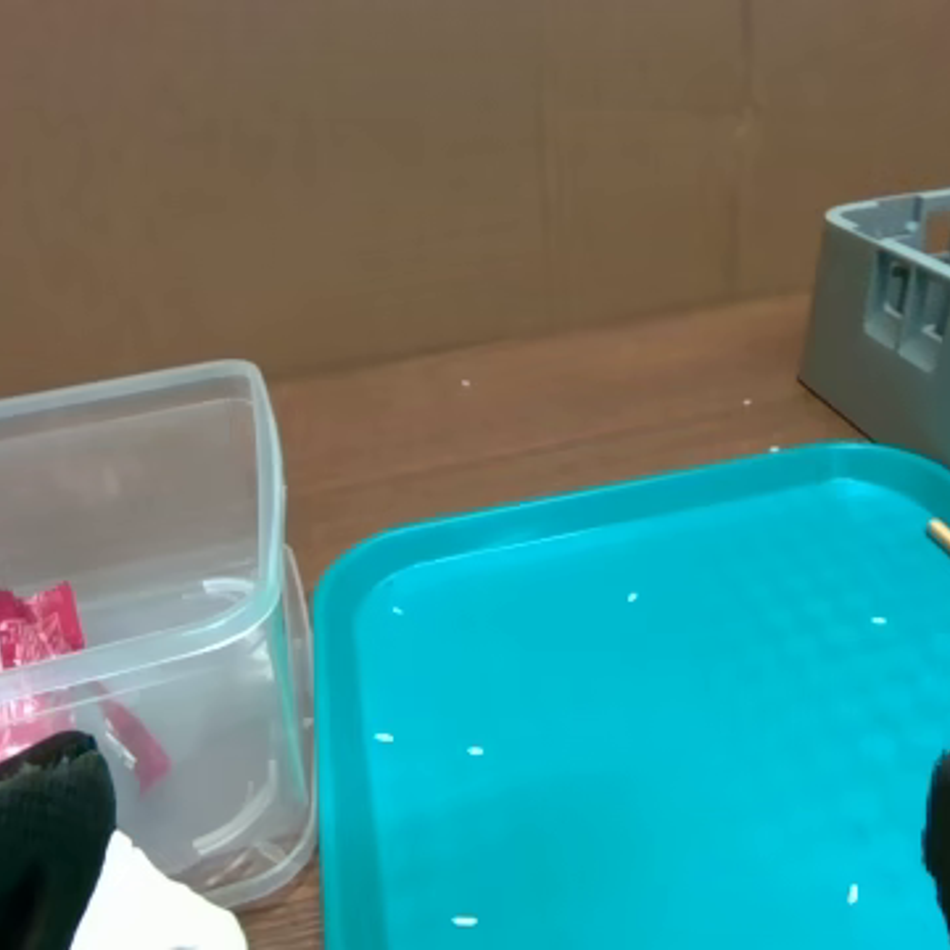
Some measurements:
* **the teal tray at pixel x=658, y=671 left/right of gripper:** right
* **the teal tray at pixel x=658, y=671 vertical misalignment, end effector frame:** down 14.2cm
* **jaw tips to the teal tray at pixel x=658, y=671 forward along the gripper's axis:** 19.5cm
